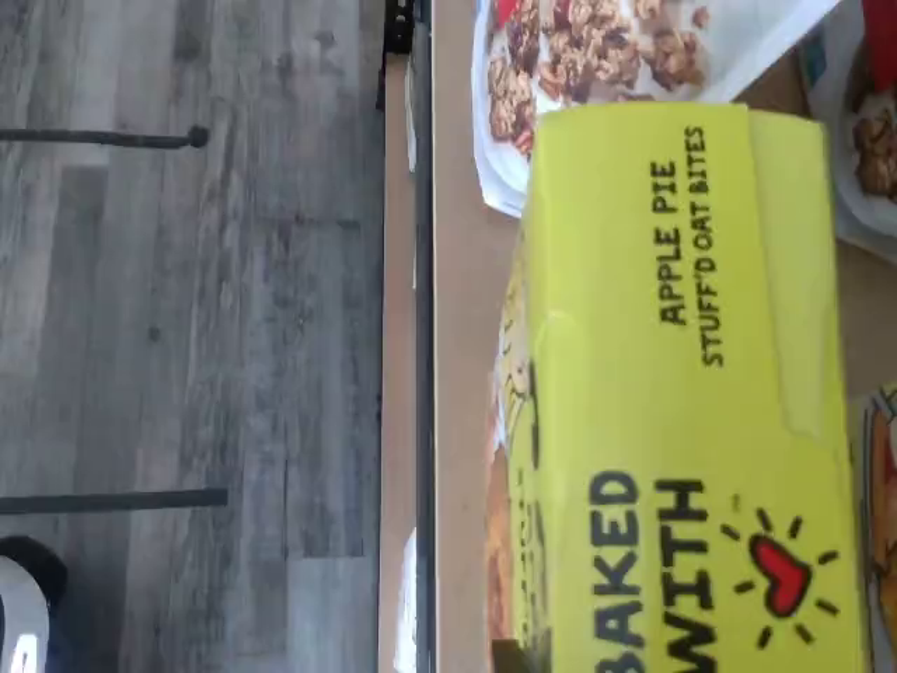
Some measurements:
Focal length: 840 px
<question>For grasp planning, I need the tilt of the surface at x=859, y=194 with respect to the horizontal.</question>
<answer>~76 deg</answer>
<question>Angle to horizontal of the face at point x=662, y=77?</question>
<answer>~89 deg</answer>
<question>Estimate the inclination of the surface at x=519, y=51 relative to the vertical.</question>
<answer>~6 deg</answer>
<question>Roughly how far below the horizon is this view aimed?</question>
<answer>~67 deg</answer>
